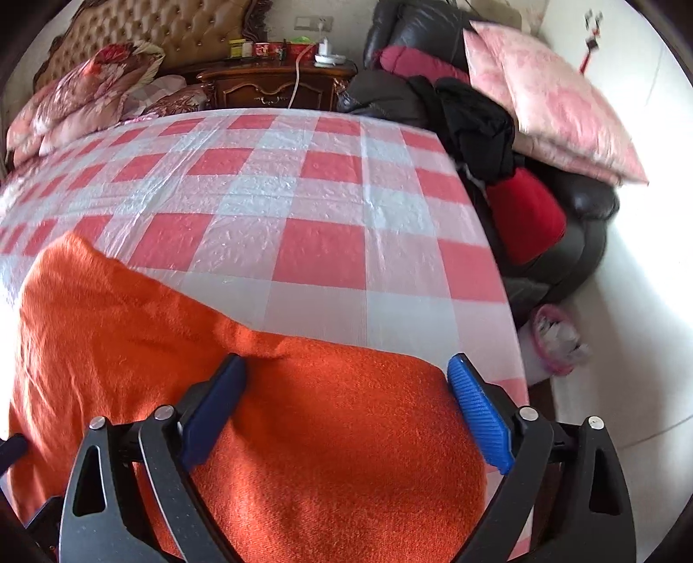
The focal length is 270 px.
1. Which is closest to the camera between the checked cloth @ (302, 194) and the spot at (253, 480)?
the spot at (253, 480)
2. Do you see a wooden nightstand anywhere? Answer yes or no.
yes
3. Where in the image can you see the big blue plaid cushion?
I can't answer that: there isn't a big blue plaid cushion in the photo.
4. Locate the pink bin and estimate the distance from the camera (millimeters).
(556, 342), 603 mm
